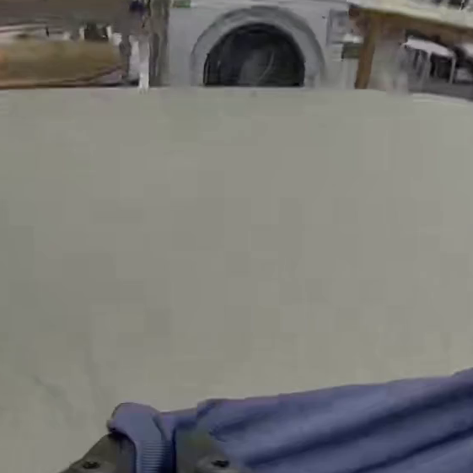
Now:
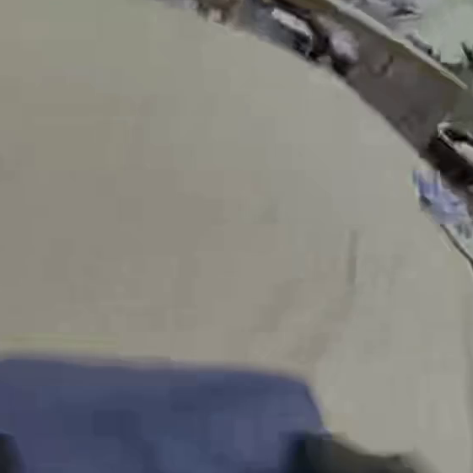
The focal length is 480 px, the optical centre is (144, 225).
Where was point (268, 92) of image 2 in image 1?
out of view
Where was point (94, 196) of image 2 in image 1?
[438, 363]
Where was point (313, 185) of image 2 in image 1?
out of view
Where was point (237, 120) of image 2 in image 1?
out of view
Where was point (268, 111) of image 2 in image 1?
out of view
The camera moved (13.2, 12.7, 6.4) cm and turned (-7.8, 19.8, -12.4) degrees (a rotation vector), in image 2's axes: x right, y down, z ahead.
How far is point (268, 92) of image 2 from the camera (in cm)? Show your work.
Same point in image 1: out of view, so can't triangulate
Estimated depth ≈ 82.3 cm
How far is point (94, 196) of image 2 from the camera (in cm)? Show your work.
Same point in image 1: (438, 363)
Lens distortion: too large to triangulate
Estimated depth ≈ 37.3 cm
